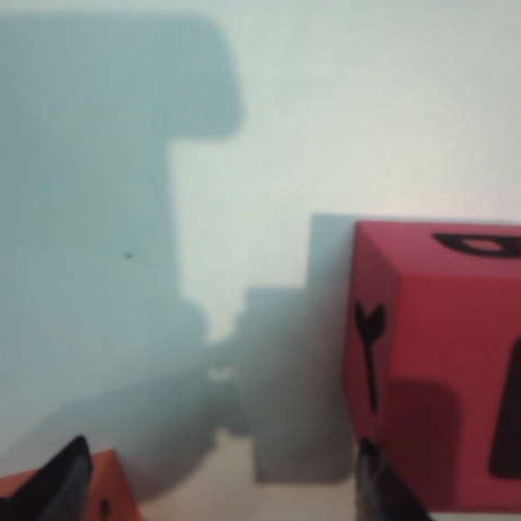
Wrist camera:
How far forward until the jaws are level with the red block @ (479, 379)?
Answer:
1.0 centimeters.
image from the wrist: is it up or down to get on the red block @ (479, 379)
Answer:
Up.
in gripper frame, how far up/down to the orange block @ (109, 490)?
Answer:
Down: 5.4 centimeters.
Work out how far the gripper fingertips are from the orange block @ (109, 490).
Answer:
7.4 centimeters.
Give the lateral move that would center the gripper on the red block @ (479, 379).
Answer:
Right: 4.9 centimeters.
